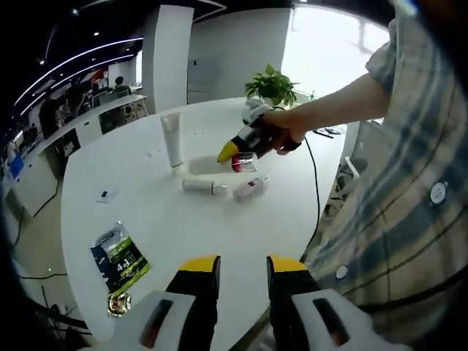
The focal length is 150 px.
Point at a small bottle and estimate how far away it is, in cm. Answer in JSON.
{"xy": [208, 186], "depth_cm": 38.3}
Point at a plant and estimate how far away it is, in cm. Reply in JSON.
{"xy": [273, 85], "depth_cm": 87.4}
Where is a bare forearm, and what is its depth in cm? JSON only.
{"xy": [319, 112], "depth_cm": 26.9}
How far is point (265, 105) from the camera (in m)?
0.323
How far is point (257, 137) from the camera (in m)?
0.309
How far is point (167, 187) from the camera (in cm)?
39.6
